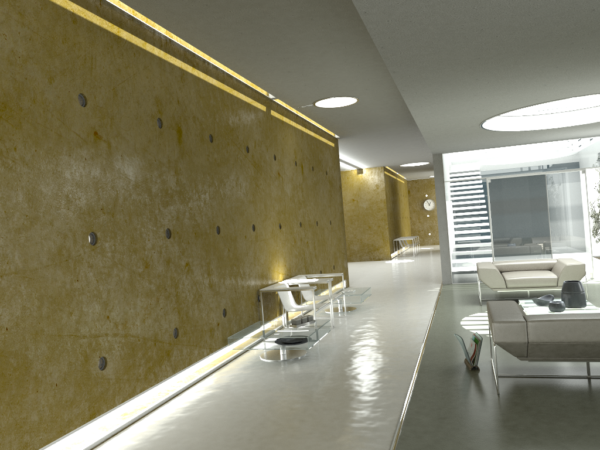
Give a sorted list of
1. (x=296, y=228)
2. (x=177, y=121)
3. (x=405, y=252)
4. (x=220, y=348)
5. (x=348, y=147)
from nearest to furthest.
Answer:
(x=177, y=121)
(x=220, y=348)
(x=296, y=228)
(x=348, y=147)
(x=405, y=252)

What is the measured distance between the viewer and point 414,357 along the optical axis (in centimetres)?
529

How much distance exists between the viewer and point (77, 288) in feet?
11.6

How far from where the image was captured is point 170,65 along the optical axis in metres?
4.94

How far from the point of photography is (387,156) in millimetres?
15408

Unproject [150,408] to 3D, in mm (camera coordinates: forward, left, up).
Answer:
(4270, 1230, -1505)

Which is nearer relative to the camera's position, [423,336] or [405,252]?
[423,336]

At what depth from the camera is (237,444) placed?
11.4 feet

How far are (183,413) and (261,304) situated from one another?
2.48 metres

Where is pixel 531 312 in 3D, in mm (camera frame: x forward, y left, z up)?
(6157, -2746, -1031)

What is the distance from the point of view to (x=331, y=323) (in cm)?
707

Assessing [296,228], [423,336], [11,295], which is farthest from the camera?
[296,228]

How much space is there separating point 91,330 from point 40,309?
0.49 metres

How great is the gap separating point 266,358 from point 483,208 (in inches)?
258

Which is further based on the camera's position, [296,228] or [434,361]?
[296,228]

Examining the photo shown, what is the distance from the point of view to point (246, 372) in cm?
523

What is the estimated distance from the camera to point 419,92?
5353mm

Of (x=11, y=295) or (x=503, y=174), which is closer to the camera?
(x=11, y=295)

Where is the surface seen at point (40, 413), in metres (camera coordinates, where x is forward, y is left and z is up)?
(3.17, 1.59, -1.15)

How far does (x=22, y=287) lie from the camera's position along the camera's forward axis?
123 inches

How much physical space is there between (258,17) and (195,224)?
203 cm

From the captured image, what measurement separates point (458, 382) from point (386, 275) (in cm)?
889

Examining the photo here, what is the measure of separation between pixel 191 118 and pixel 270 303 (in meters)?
2.82
